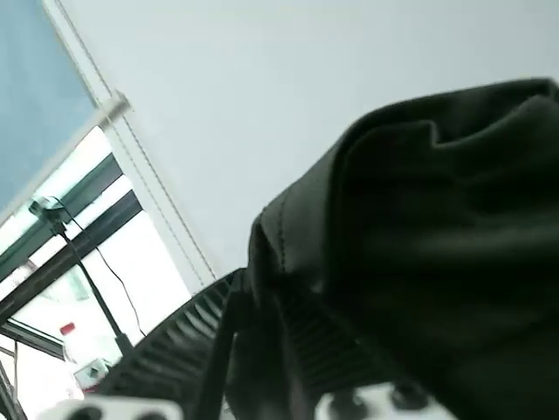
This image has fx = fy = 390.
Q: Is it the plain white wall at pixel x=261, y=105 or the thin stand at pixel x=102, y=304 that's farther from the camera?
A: The thin stand.
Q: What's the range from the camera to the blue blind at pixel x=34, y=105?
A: 91.3 centimeters.
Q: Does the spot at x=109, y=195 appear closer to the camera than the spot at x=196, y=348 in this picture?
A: Nope.
